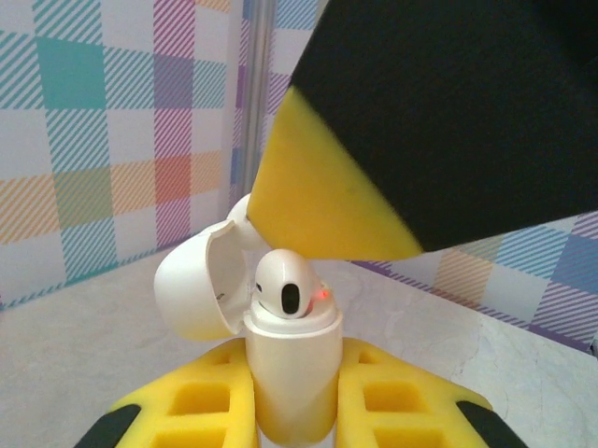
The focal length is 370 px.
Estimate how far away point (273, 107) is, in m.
0.82
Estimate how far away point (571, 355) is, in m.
0.56
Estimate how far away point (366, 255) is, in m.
0.07
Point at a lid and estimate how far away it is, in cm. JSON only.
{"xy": [202, 291], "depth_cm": 6.6}
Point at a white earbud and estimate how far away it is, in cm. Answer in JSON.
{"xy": [287, 282], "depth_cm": 6.9}
